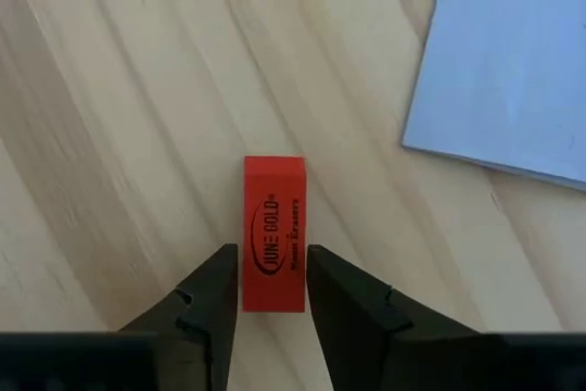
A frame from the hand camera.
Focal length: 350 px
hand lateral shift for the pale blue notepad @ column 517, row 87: right 3.5 inches
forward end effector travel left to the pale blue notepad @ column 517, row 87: 1.5 inches
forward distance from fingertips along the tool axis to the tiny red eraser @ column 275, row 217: 0.3 inches
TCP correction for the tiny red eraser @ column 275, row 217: left 0.0 inches and up 0.4 inches
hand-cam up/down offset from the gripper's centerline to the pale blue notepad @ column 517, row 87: up 1.9 inches
